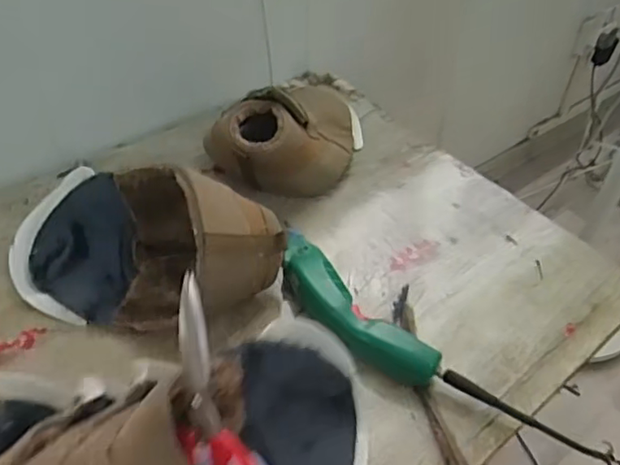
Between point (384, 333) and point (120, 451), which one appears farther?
point (384, 333)

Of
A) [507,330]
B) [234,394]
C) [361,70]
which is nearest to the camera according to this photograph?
[234,394]

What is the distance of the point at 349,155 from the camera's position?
843 mm

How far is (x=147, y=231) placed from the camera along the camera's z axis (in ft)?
2.178

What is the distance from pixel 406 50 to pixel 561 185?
0.629 meters

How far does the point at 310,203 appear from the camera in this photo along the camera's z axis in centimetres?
79.1

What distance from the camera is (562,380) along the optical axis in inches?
23.65

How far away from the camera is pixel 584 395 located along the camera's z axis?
1.196m

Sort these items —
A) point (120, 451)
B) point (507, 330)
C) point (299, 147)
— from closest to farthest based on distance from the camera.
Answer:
point (120, 451) < point (507, 330) < point (299, 147)

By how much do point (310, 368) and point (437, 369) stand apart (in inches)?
5.75

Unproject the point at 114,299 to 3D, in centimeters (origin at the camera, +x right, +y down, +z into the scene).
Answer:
(-19.8, 6.8, 63.4)

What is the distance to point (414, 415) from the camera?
56.3cm

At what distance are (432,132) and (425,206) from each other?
26.80 inches

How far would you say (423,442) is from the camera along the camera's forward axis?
541 mm

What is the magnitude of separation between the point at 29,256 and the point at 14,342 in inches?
4.04

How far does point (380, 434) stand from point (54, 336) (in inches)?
13.04

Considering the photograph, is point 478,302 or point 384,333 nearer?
point 384,333

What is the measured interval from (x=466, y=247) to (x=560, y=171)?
1106 mm

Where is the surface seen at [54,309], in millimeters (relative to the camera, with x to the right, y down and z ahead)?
(-253, 76, 623)

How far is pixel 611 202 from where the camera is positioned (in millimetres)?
1187

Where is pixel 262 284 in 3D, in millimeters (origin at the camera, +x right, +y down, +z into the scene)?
(-48, 53, 626)

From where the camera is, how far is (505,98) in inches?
71.47

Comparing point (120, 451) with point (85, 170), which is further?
point (85, 170)
